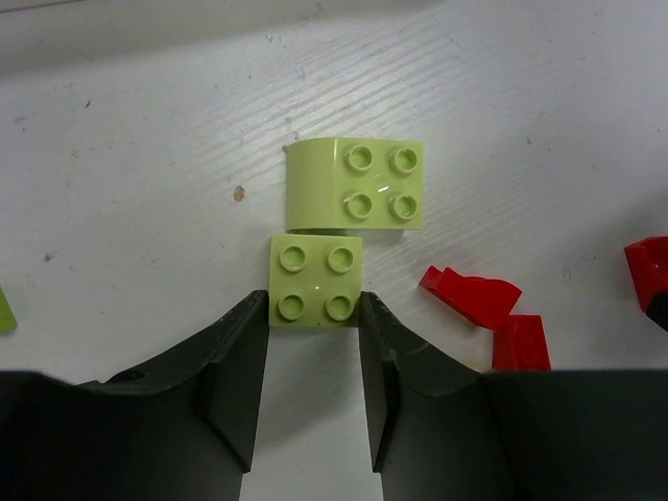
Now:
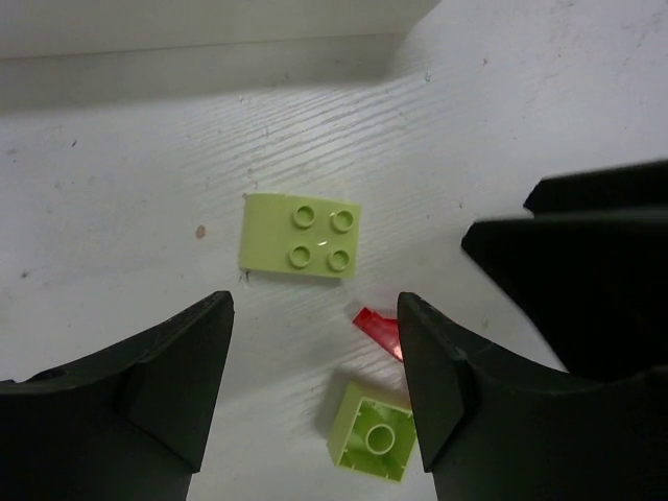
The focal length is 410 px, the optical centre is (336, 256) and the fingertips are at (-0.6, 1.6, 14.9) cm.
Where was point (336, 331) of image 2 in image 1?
[400, 296]
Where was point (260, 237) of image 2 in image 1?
[310, 190]
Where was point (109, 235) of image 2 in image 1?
[136, 206]
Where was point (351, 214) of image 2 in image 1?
[413, 153]
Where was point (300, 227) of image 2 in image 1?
[357, 173]
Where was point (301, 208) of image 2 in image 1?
[355, 150]
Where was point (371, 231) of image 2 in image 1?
[431, 177]
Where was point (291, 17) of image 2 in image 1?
out of view
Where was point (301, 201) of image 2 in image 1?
[355, 143]
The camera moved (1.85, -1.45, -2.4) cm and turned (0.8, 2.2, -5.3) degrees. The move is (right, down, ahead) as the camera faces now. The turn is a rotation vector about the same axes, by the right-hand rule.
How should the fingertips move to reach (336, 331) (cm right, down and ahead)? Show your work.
Same point in image 1: (400, 296)
Lens distortion: small
Corrected for the turn = (400, 296) rotated by (-0.8, -2.2, 5.3) degrees = (380, 307)
Shift in x = 380 − 336 = 44 px
Pixels from centre = 380 − 336 = 44 px
Depth = (focal length × move right − pixels from centre × move ahead) / shift = (410 × 1.85 − 44 × (-2.4)) / 44 = (758.5 − (-105.6)) / 44 = 864.1 / 44 = 19.6 cm
Right of the camera = (x − centre x) × depth / focal length = (336 − 336) × 19.6 / 410 = 0.0 cm
Down from the camera = (y − centre y) × depth / focal length = (331 − 256) × 19.6 / 410 = 3.6 cm
Offset = (right, down, depth) − fingertips = (0.0, 3.6, 19.6) − (-0.6, 1.6, 14.9) = (0.6, 2.0, 4.7) cm
Would closing now pinch that exact spot? no
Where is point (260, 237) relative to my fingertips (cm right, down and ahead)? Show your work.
Same point in image 1: (310, 190)
Lens distortion: small
Corrected for the turn = (310, 190) rotated by (-0.8, -2.2, 5.3) degrees = (300, 193)
Shift in y = 193 − 237 = -44 px
Pixels from centre = 193 − 256 = -63 px
Depth = (focal length × move down − pixels from centre × move ahead) / shift = (410 × (-1.45) − (-63) × (-2.4)) / (-44) = (-594.5 − 151.2) / (-44) = -745.7 / (-44) = 16.9 cm
Right of the camera = (x − centre x) × depth / focal length = (260 − 336) × 16.9 / 410 = -3.1 cm
Down from the camera = (y − centre y) × depth / focal length = (237 − 256) × 16.9 / 410 = -0.8 cm
Offset = (right, down, depth) − fingertips = (-3.1, -0.8, 16.9) − (-0.6, 1.6, 14.9) = (-2.5, -2.4, 2.0) cm
Would closing now pinch that exact spot? no
